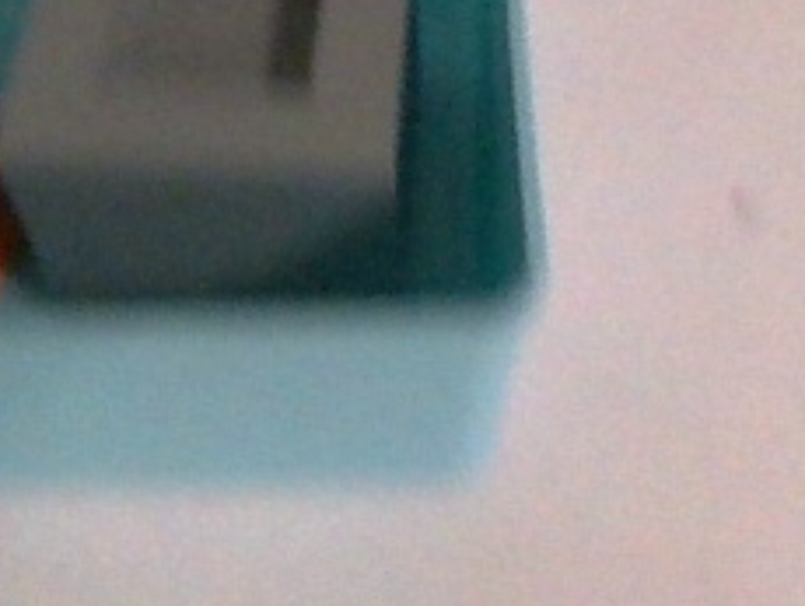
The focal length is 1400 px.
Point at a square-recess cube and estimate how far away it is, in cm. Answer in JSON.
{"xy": [204, 96], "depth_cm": 30.9}
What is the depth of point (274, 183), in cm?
30.2
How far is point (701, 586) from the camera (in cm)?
32.5
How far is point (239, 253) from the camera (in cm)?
33.3
